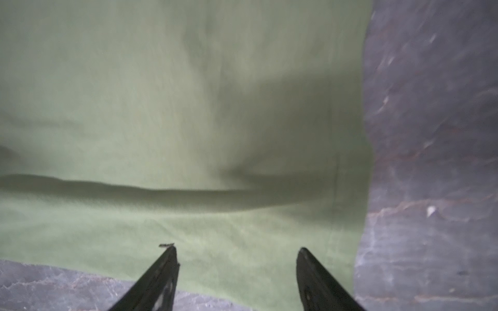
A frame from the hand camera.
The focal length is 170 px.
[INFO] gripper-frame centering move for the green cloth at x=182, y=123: Left 0.045 m, up 0.045 m
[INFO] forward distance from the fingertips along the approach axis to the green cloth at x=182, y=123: 0.077 m
